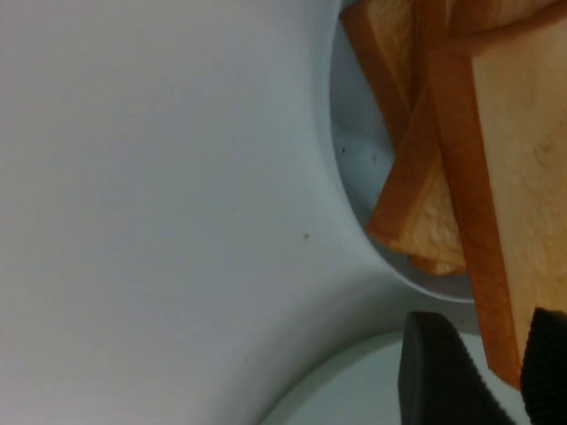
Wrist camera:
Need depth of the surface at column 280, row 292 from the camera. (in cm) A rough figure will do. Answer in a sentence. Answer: Seen from the camera, the surface at column 280, row 292 lies at a depth of 21 cm.
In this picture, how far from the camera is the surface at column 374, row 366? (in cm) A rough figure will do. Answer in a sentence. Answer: Measured from the camera, the surface at column 374, row 366 is 23 cm away.
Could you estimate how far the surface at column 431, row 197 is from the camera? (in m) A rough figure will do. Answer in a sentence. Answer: The surface at column 431, row 197 sits 0.17 m from the camera.
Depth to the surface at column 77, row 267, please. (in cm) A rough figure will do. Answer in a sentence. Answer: The surface at column 77, row 267 appears at a camera distance of 17 cm.
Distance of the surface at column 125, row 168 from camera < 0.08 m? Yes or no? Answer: no
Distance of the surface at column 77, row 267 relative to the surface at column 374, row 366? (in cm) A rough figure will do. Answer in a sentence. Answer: The estimated distance from the surface at column 77, row 267 to the surface at column 374, row 366 is 13 cm.
